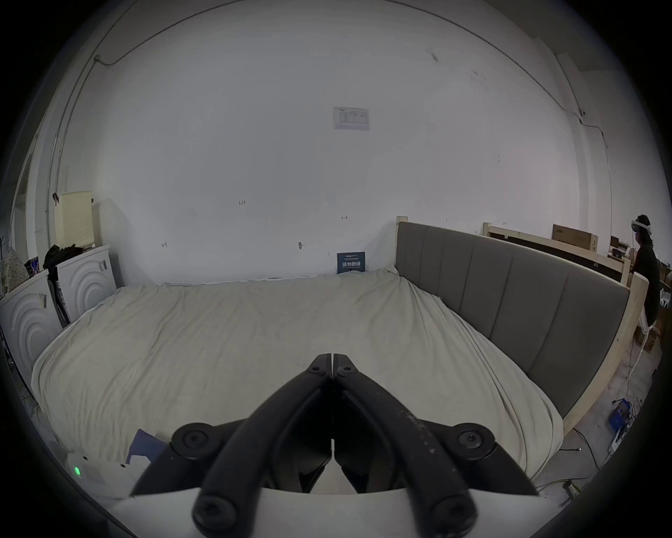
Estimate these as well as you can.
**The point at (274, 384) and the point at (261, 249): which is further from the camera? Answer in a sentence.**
My answer is the point at (261, 249).

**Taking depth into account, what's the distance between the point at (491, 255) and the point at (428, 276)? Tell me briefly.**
Somewhere around 35.1 centimeters.

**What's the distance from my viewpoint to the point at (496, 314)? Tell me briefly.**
41.3 centimeters, roughly.

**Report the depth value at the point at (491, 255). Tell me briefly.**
44.8 centimeters from the camera.

